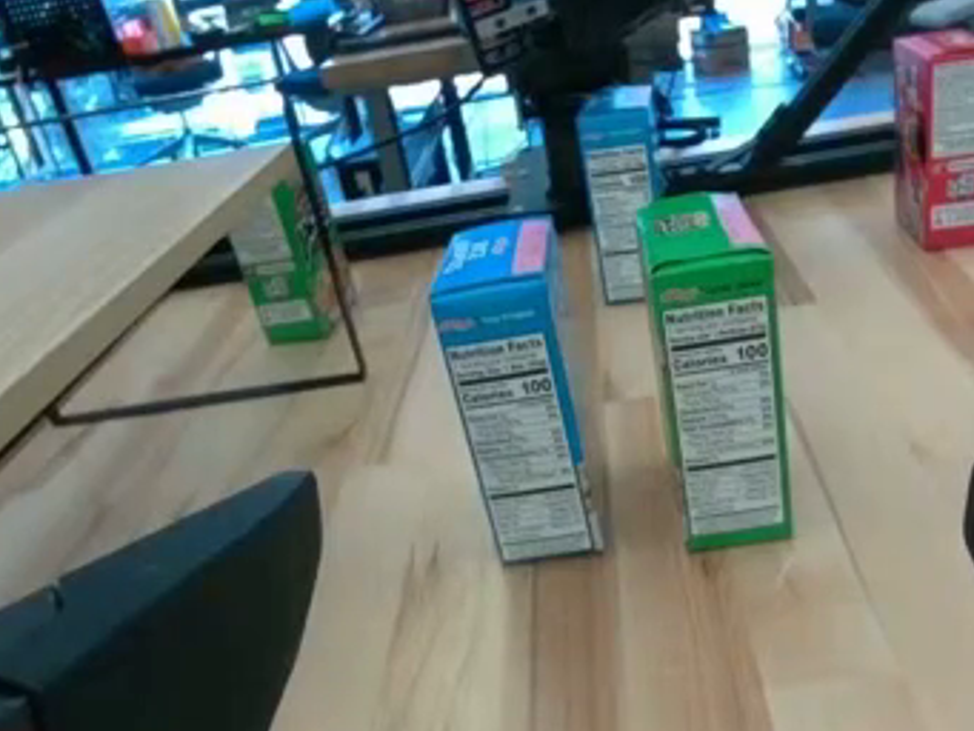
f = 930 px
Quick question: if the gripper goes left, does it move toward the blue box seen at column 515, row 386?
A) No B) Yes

B

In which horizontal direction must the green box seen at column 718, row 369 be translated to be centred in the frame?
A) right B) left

B

